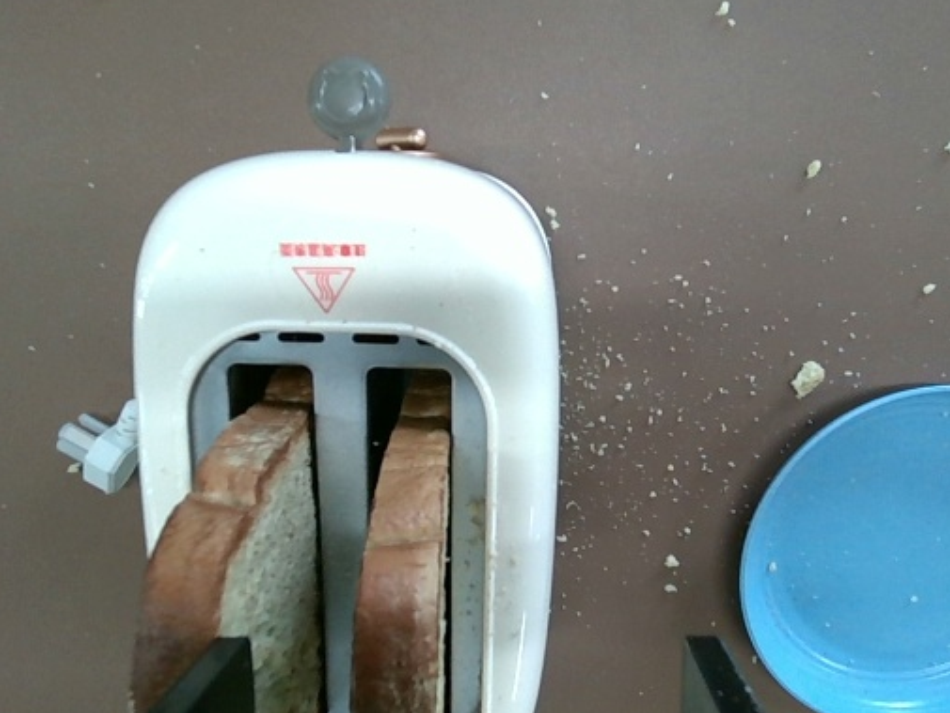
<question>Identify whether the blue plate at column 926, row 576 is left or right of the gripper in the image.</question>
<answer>Right.</answer>
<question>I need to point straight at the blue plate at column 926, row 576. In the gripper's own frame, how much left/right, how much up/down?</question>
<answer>Right by 23.4cm; down by 6.7cm.</answer>
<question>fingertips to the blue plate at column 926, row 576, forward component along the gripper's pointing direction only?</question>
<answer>22.6cm.</answer>
